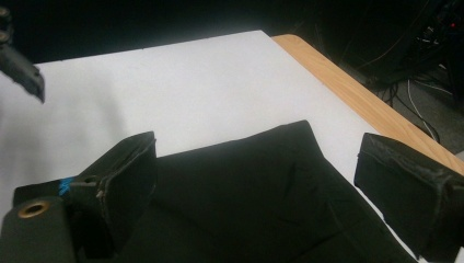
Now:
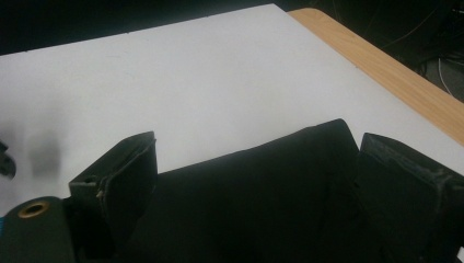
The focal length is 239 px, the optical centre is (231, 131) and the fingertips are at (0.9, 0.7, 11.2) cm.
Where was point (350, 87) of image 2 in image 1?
[316, 98]
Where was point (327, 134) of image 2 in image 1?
[296, 131]
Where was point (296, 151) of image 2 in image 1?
[272, 142]
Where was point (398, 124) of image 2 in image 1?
[348, 126]
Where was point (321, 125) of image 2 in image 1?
[291, 124]
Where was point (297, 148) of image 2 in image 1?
[272, 140]
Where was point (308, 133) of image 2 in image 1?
[281, 129]
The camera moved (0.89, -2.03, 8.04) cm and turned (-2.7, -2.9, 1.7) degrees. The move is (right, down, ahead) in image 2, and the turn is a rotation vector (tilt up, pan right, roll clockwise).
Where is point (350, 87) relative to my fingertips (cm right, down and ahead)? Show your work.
Match in image 1: (316, 98)
Lens distortion: small
Without the rotation = (316, 98) rotated by (2.7, 2.9, -1.7) degrees = (329, 83)
Parallax in x = 329 - 350 = -21 px
Pixels from centre = 329 - 231 = 98 px
Depth = (focal length · move right - pixels from centre · move ahead) / parallax = (239 · 0.89 - 98 · 8.04) / (-21) = (212.71 - 787.92) / (-21) = -575.21 / (-21) = 27.4 cm
Right of the camera ≈ 13.8 cm
Down from the camera ≈ -5.1 cm
Offset = (right, down, depth) - fingertips = (13.8, -5.1, 27.4) - (0.9, 0.7, 11.2) = (12.9, -5.8, 16.2) cm
Between the fingers? no
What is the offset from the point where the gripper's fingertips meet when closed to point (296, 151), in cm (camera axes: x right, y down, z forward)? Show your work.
Match in image 1: (272, 142)
Lens distortion: small
Without the rotation = (272, 142) rotated by (2.7, 2.9, -1.7) degrees = (285, 129)
Parallax in y = 129 - 151 = -22 px
Pixels from centre = 129 - 131 = -2 px
Depth = (focal length · move down - pixels from centre · move ahead) / parallax = (239 · (-2.03) - (-2) · 8.04) / (-22) = (-485.17 - (-16.08)) / (-22) = -469.09 / (-22) = 21.3 cm
Right of the camera = (x - centre x) · depth / focal length = (296 - 231) · 21.3 / 239 = 5.8 cm
Down from the camera = (y - centre y) · depth / focal length = (151 - 131) · 21.3 / 239 = 1.8 cm
Offset = (right, down, depth) - fingertips = (5.8, 1.8, 21.3) - (0.9, 0.7, 11.2) = (4.9, 1.1, 10.1) cm
Between the fingers? no
